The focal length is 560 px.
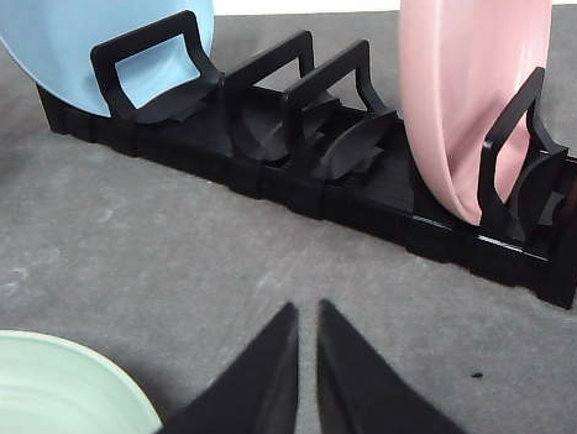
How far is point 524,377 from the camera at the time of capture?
245 mm

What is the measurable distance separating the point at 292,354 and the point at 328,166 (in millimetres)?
259

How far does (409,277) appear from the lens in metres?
0.298

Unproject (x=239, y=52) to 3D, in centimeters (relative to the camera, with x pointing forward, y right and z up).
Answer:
(58.0, -5.2, 17.3)

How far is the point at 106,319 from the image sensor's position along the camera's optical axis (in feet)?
0.947

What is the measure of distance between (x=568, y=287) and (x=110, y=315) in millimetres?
227

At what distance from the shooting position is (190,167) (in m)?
0.393

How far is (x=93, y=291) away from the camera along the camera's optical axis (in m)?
0.306

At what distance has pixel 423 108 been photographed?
0.756ft

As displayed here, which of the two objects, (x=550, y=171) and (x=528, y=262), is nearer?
(x=528, y=262)

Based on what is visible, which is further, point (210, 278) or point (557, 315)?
point (210, 278)

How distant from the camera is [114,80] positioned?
0.409 meters

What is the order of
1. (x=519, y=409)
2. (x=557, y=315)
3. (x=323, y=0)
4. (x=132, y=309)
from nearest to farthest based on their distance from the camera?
(x=519, y=409) → (x=557, y=315) → (x=132, y=309) → (x=323, y=0)

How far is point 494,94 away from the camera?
1.171 ft

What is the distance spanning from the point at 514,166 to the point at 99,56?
0.954 feet

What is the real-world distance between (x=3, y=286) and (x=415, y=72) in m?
0.246

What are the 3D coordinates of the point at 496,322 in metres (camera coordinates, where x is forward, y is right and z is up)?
(0.270, 0.100, -0.051)

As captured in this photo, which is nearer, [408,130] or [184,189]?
[408,130]

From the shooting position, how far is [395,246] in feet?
1.049

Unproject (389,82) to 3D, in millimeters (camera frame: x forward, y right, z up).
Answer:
(504, 93, 123)

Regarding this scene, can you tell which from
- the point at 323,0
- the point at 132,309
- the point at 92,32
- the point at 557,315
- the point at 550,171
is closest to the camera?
the point at 557,315

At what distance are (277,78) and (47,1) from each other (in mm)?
202

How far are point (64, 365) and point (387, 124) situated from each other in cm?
25.3
